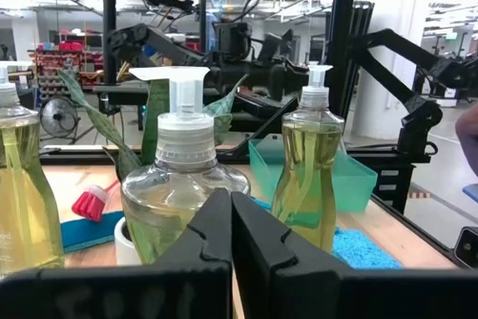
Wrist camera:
In a list sorted by increasing x-coordinate, would an object exactly at the image centre come before or after the red brush at (x=89, y=205)? Answer: After.
Would the bottle at (x=21, y=220) mostly fit inside a crop of the image's left half? Answer: Yes.
